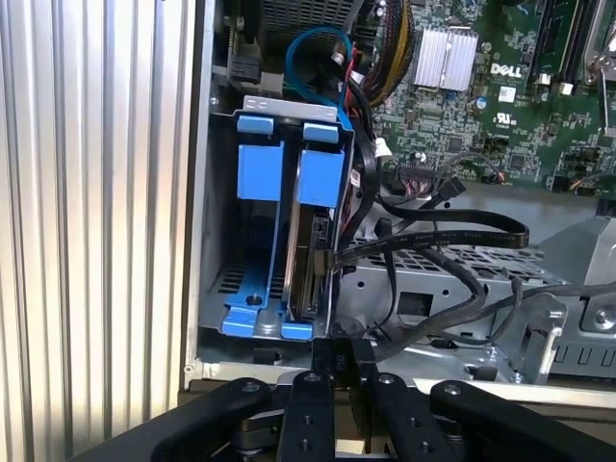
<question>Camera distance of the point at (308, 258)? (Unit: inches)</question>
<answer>7.9</answer>
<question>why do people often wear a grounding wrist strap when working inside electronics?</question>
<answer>it safely drains static electricity so it doesn't damage sensitive components.</answer>
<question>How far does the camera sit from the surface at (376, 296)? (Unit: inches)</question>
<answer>10.3</answer>
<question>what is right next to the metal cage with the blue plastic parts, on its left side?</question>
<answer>a ridged, shiny metallic surface is to the left of the cage.</answer>
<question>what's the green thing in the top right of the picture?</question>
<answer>a computer circuit board</answer>
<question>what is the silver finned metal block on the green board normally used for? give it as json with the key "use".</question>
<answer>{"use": "drawing heat away from a chip to keep it cool"}</answer>
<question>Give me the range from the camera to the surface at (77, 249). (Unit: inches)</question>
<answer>13.4</answer>
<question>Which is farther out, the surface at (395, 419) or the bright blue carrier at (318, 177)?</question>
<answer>bright blue carrier at (318, 177)</answer>
